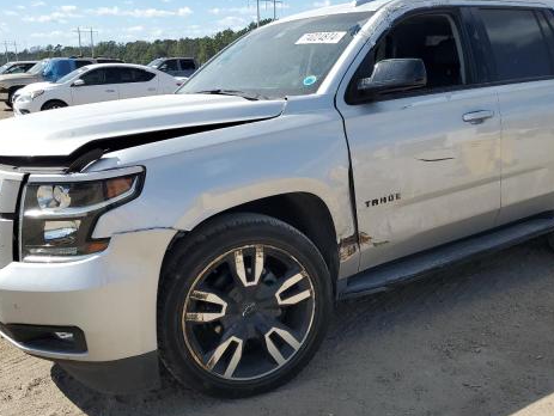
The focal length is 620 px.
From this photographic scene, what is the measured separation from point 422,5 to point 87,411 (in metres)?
2.94

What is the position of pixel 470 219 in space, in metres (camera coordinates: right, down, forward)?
(1.22, 0.07, 3.82)

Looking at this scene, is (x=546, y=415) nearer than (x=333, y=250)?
Yes

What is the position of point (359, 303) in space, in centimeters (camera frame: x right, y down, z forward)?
(56, 65, 415)

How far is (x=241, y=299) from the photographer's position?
2.93 m

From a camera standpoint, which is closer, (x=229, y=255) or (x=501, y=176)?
(x=229, y=255)

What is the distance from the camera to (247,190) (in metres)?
2.84

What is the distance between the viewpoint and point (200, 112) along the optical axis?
9.73 feet

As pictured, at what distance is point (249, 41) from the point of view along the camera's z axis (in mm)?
4316

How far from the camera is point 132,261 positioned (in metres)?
2.58

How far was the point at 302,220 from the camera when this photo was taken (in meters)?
3.25

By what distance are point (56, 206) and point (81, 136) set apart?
314 millimetres

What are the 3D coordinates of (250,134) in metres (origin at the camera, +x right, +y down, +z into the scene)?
(-0.12, -0.34, 2.91)

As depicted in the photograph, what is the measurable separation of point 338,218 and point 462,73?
141 centimetres

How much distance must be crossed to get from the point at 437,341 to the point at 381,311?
0.54 m

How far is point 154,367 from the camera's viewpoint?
8.99 ft

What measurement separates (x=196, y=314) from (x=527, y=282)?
8.71 feet

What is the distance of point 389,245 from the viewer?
3.45m

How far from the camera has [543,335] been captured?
139 inches

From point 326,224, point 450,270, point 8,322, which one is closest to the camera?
point 8,322

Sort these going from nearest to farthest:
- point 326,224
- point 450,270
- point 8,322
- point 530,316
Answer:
point 8,322 < point 326,224 < point 530,316 < point 450,270

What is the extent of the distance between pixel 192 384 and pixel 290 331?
532mm

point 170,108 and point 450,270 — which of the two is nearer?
point 170,108
